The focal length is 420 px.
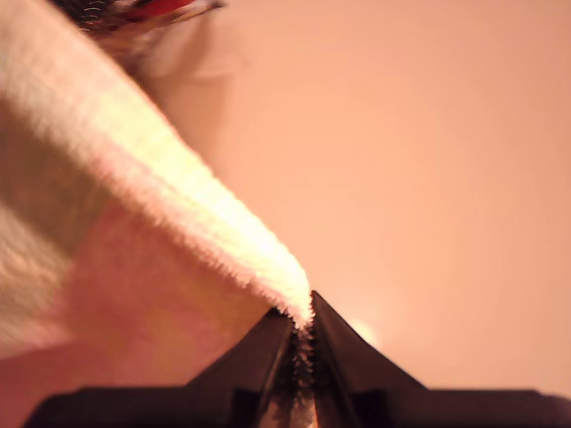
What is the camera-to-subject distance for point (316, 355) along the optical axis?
0.104m

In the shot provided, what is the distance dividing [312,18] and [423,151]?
158 millimetres

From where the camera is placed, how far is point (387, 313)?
358mm

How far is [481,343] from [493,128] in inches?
7.21

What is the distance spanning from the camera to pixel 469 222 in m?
0.354

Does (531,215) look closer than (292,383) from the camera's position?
No

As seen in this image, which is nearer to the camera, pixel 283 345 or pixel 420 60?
pixel 283 345

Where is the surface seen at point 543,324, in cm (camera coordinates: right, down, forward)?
(21.2, 9.1, 34.2)

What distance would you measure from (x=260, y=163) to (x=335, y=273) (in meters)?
0.120

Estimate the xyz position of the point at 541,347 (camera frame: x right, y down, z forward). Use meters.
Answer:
(0.211, 0.110, 0.341)

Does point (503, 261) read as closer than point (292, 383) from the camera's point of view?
No

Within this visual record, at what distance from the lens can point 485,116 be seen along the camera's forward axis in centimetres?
36.0

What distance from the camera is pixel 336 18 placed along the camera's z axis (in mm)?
382

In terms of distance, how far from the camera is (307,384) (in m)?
0.110

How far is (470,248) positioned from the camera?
1.156 feet

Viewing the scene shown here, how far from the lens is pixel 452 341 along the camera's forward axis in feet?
1.150

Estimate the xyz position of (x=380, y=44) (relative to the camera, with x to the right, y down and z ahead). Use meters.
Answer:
(0.085, -0.152, 0.376)

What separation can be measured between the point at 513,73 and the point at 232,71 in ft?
0.815

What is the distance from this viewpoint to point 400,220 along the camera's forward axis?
0.361 m

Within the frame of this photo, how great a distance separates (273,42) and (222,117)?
83mm

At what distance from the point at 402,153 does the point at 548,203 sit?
0.126m
